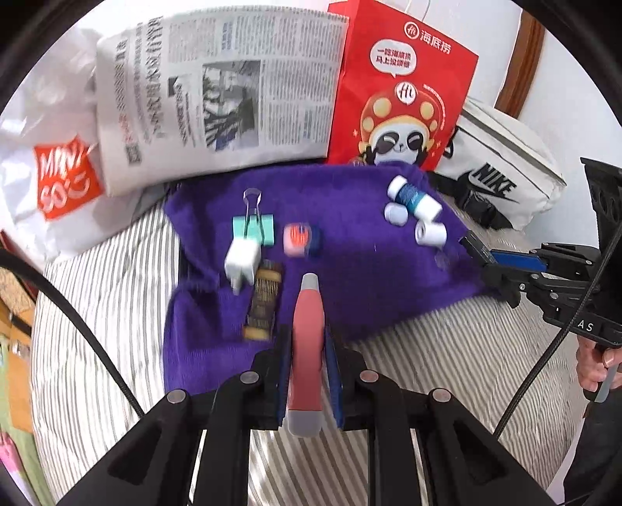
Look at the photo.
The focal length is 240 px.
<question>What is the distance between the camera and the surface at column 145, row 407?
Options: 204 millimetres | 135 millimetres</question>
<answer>135 millimetres</answer>
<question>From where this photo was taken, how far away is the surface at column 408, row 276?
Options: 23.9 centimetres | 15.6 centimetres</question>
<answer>23.9 centimetres</answer>
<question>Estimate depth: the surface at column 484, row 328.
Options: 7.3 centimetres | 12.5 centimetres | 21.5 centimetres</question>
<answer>21.5 centimetres</answer>
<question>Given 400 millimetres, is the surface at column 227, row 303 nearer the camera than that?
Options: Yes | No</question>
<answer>Yes</answer>
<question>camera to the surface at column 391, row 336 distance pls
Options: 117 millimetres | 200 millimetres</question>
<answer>200 millimetres</answer>
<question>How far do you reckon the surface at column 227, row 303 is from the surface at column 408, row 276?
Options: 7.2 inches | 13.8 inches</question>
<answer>7.2 inches</answer>
